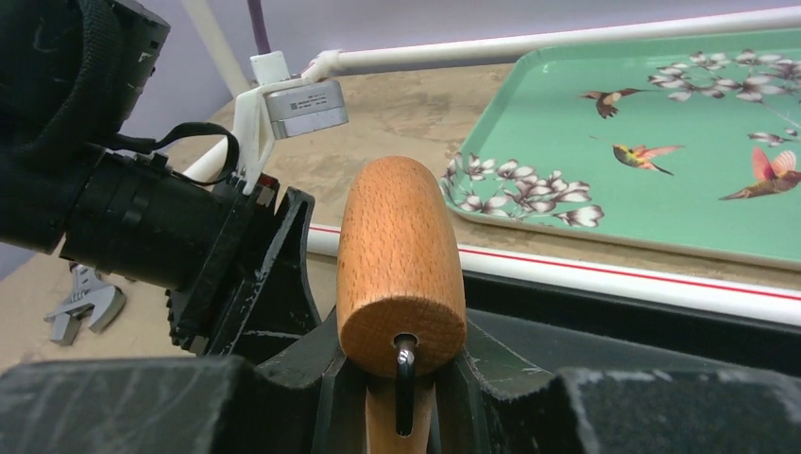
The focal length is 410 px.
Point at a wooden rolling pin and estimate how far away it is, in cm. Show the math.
Location: (401, 314)
Edges: (336, 308), (463, 302)
Span in the image = √((463 − 336)² + (308 − 302)²) = 127 px
Physical span ≈ 2.8 cm
Depth = focal length × physical span ÷ span in the image = 410 × 2.8 ÷ 127 = 9.0 cm
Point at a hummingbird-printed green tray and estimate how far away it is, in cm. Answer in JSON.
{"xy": [629, 147], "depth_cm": 35.2}
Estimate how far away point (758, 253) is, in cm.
25.2
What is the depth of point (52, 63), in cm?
14.9
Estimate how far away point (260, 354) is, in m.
0.222
